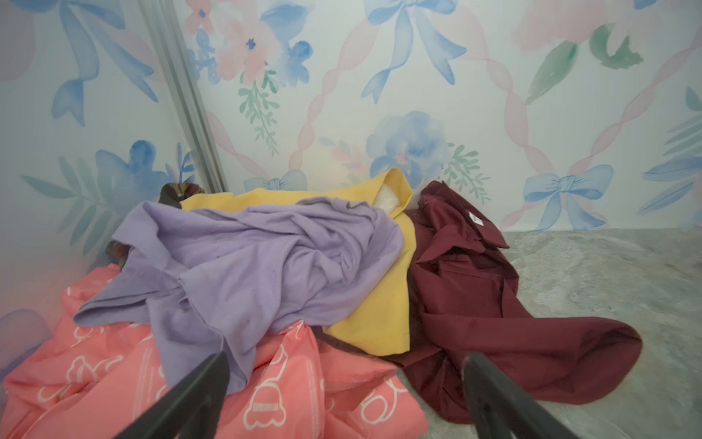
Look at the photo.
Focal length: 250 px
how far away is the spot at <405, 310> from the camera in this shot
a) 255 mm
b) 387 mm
a
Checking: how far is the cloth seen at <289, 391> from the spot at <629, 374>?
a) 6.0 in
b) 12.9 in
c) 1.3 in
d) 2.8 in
b
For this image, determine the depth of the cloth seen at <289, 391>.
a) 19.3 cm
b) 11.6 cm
a
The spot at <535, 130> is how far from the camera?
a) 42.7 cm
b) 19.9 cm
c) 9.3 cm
a
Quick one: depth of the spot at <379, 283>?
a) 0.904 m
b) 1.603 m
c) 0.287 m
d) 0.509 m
c
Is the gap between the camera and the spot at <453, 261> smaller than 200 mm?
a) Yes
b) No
b
